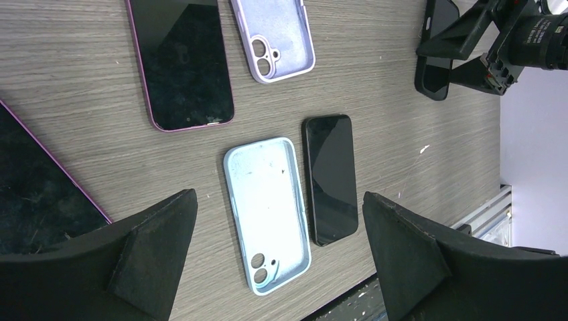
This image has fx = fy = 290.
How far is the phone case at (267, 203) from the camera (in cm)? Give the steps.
Physical size ~ 15.3 cm
Edge pixels: (256, 142), (283, 285)
Size in the image = sqrt((283 - 256)**2 + (285 - 142)**2) = 146 px
Depth = focal length * physical size / size in the image = 290 * 15.3 / 146 = 30.4 cm
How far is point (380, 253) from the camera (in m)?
0.121
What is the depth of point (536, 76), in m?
0.556
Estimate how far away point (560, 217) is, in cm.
58.7
